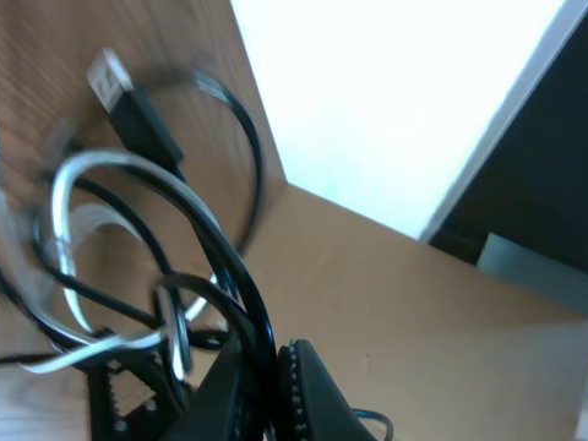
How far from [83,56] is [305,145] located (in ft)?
1.626

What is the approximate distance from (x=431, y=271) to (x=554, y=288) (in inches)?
10.33

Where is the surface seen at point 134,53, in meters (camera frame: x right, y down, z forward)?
(-0.168, -0.176, 0.407)

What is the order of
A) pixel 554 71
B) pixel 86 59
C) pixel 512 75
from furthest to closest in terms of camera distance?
pixel 554 71, pixel 512 75, pixel 86 59

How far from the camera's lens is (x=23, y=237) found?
37.7cm

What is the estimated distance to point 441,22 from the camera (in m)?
0.400

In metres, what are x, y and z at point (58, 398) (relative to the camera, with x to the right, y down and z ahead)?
(-0.334, 0.253, 0.540)

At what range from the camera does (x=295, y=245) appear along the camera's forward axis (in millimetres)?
990

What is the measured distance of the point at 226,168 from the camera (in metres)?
0.707

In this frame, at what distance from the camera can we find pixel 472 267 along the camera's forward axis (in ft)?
3.084

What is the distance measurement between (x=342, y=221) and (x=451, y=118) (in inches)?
19.86

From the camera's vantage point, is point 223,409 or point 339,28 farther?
point 339,28

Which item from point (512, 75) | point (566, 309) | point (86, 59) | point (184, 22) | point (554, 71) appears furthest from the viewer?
point (566, 309)

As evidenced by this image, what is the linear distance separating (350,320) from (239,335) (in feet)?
2.843

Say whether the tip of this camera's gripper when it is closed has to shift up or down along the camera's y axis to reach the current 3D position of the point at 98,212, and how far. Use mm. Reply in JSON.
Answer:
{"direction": "up", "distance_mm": 43}

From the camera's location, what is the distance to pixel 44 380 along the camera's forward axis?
49.8 cm

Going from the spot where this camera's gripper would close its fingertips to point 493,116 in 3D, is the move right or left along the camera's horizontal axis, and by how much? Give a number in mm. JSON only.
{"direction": "right", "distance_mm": 243}

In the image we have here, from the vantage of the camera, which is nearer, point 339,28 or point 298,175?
point 339,28

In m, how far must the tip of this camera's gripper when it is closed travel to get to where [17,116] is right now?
0.343

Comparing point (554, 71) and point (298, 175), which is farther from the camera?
point (298, 175)

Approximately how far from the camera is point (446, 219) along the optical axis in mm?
950

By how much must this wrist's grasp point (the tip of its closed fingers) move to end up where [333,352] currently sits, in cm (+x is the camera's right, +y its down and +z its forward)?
(9.5, 26.3, 80.9)

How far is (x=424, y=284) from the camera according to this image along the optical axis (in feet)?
3.064

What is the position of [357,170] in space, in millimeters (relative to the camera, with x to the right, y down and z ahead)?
(123, -98, 793)

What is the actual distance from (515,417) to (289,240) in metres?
0.602

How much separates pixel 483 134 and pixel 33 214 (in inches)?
20.78

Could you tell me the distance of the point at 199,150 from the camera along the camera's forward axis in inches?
23.64
